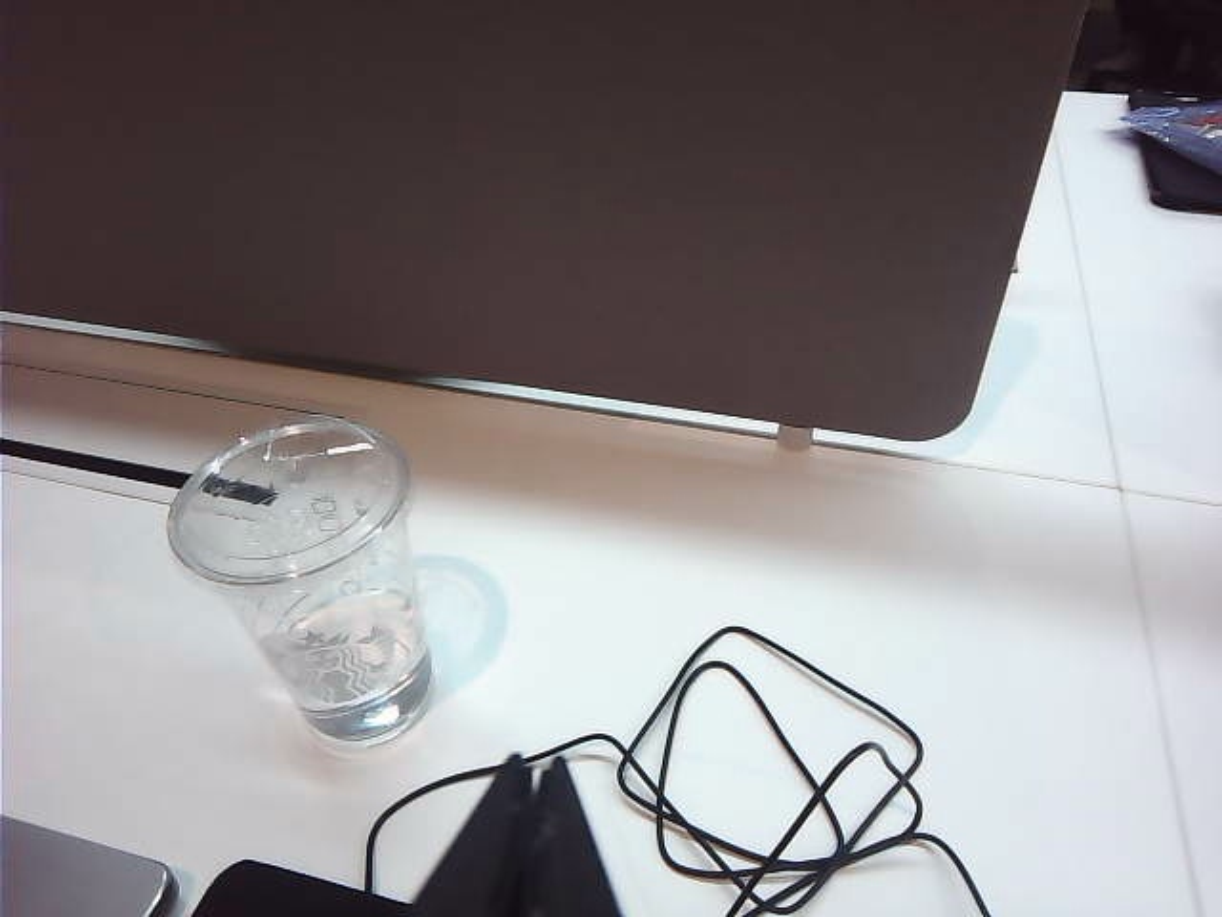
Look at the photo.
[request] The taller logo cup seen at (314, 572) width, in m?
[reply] 0.079
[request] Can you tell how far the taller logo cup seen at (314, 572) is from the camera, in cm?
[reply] 33.2
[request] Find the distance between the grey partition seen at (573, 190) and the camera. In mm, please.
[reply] 474
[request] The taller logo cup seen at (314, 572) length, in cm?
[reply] 15.3
